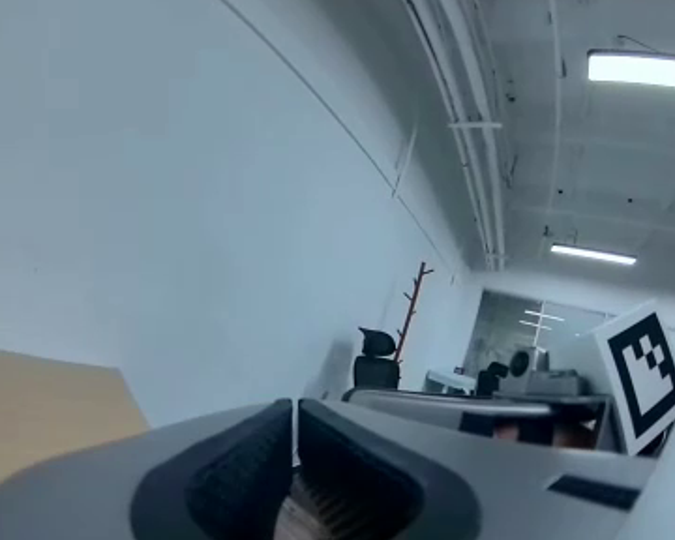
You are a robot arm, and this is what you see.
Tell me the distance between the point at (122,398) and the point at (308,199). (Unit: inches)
42.6

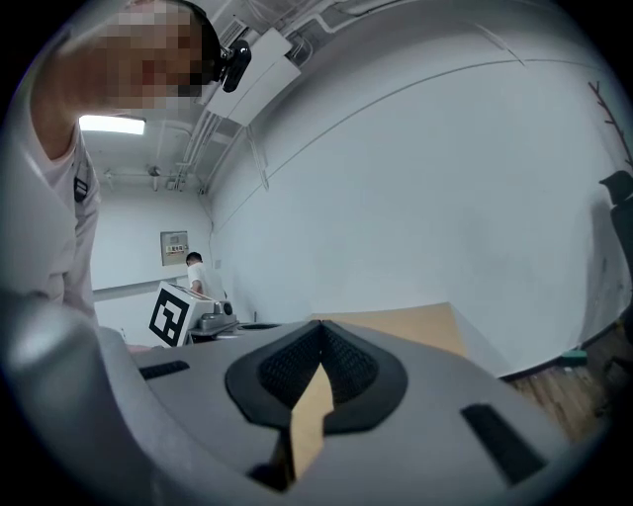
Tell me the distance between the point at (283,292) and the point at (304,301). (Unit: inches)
9.9

